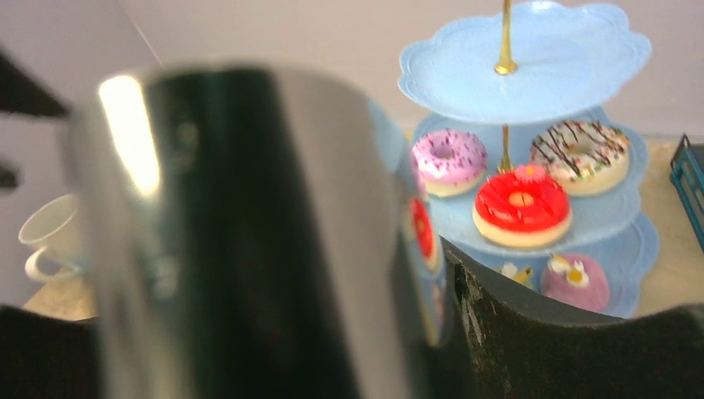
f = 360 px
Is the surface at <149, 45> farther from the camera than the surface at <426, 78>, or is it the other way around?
surface at <149, 45>
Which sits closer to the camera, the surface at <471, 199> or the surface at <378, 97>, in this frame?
surface at <471, 199>
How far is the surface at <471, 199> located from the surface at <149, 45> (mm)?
707
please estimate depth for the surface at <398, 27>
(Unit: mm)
485
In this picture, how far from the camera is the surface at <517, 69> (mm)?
251
